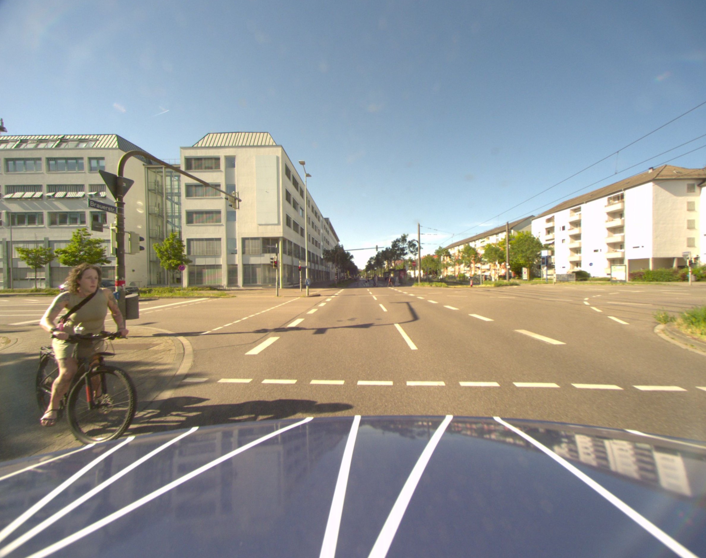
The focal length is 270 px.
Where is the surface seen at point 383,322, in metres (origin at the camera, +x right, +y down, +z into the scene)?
(1.06, 1.51, 9.50)

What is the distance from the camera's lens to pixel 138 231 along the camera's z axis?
38.9 meters

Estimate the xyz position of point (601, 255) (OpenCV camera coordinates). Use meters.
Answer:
(44.17, -4.19, 47.61)

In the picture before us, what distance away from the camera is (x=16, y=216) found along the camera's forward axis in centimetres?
3737

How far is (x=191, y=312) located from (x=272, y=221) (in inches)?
930

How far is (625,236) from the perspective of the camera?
43.0 meters

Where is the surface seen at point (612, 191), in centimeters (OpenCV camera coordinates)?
(4462, -1498, 4603)

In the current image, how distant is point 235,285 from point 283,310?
25.1 meters

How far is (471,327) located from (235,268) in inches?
1465

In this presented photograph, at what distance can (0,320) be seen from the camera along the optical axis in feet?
41.7

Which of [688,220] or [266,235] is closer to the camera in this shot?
[266,235]

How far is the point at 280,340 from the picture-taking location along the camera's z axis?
7.28 m

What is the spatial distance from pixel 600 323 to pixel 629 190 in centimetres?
5246

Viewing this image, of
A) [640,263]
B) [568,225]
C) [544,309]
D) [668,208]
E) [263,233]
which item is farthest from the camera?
[568,225]

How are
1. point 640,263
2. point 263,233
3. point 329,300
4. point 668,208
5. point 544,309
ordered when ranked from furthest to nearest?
point 640,263 → point 668,208 → point 263,233 → point 329,300 → point 544,309

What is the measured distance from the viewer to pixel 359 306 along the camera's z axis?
14.5m

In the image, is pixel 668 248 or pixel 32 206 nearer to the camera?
pixel 32 206

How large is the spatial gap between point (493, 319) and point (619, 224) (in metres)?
52.3

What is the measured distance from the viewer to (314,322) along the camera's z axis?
32.7 feet

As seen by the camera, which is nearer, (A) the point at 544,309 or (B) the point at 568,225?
(A) the point at 544,309

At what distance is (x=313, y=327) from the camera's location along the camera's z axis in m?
9.01

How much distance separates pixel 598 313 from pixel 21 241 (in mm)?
59384

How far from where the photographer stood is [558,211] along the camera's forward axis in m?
57.8
